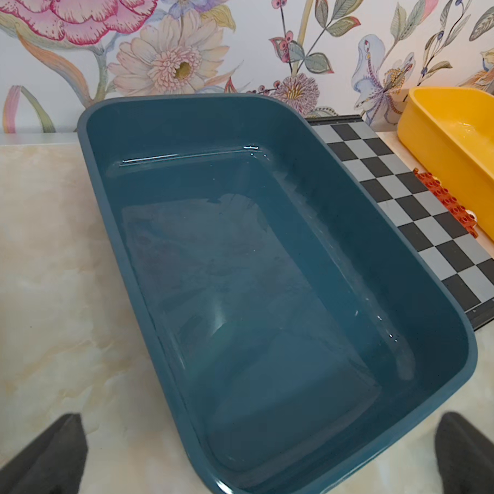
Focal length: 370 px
**Question:** For the dark blue bin at (308, 337), is its width over 50cm?
**Answer:** No

**Question:** If I'm looking through this camera, how far away is the dark blue bin at (308, 337)? Round it.
**Answer:** 33cm

